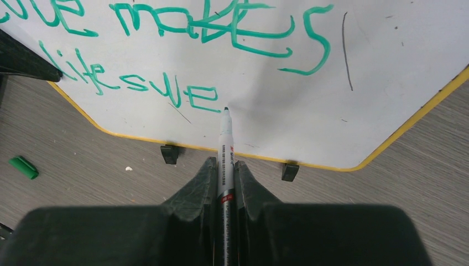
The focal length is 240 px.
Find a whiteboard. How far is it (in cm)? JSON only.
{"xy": [161, 60], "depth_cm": 16.2}
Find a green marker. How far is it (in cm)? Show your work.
Location: (18, 162)
Edges: (13, 158), (36, 176)
Size in pixels = √((36 - 13)² + (176 - 158)²) = 29 px
Actual size ≈ 4.2 cm
Depth = focal length × actual size / size in pixels = 240 × 4.2 / 29 = 34.8 cm
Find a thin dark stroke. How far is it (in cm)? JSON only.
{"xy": [345, 12], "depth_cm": 10.9}
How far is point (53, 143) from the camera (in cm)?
33.5
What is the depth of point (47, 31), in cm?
15.8
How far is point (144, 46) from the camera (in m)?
0.153
